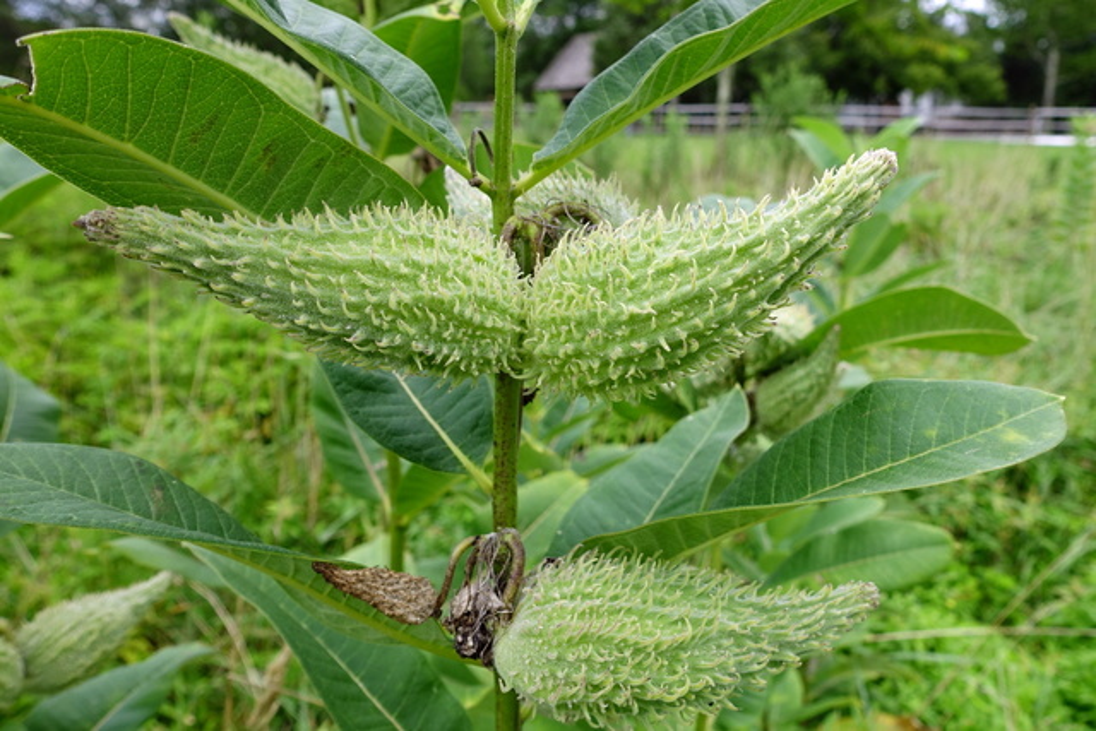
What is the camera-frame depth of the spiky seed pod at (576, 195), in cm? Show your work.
Edges: (519, 197), (638, 210)
Actual size across the view ≈ 3.1 cm
Size in pixels = sqrt((638 - 519)^2 + (210 - 197)^2) = 120 px
Focal length ≈ 1070 px
Distance from the camera = focal length * actual size / size in pixels = 1070 * 3.1 / 120 = 27.6 cm
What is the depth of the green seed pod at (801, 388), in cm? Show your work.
Edges: (837, 325), (759, 431)
Actual size across the view ≈ 4.3 cm
Size in pixels = sqrt((837 - 759)^2 + (431 - 325)^2) = 132 px
Distance from the camera = focal length * actual size / size in pixels = 1070 * 4.3 / 132 = 34.9 cm
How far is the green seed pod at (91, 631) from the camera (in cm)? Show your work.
Edges: (12, 644), (171, 583)
Actual size across the view ≈ 6.6 cm
Size in pixels = sqrt((171 - 12)^2 + (644 - 583)^2) = 170 px
Distance from the camera = focal length * actual size / size in pixels = 1070 * 6.6 / 170 = 41.5 cm
